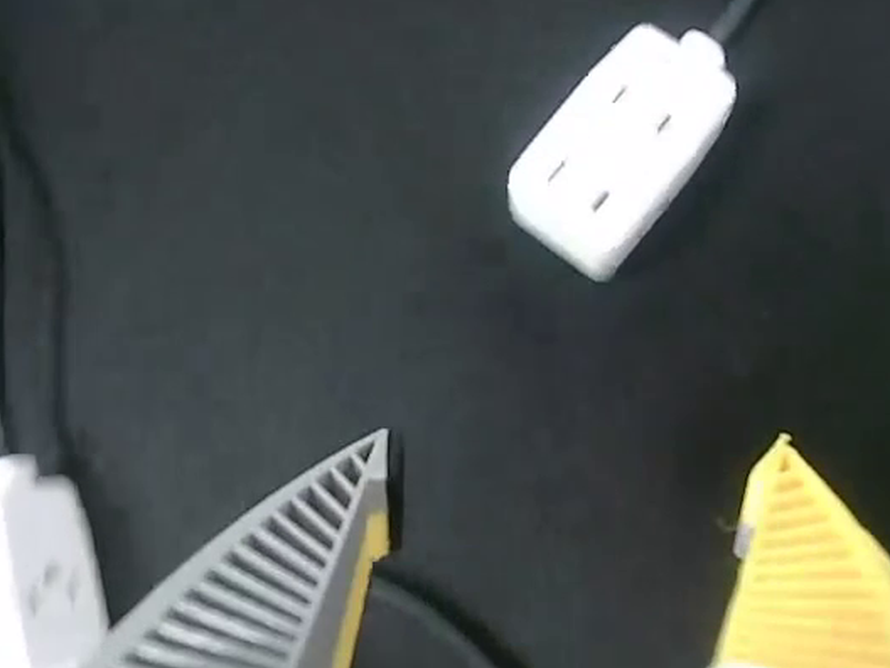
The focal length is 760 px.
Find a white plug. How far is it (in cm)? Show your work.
Pixel: (605, 167)
Endpoints: (544, 242), (709, 37)
Size in pixels = √((709 − 544)² + (242 − 37)²) = 263 px
True size ≈ 6.1 cm
Distance = focal length × true size / size in pixels = 760 × 6.1 / 263 = 17.6 cm
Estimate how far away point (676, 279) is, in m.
0.176
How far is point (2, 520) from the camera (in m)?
0.190
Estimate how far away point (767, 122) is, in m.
0.174
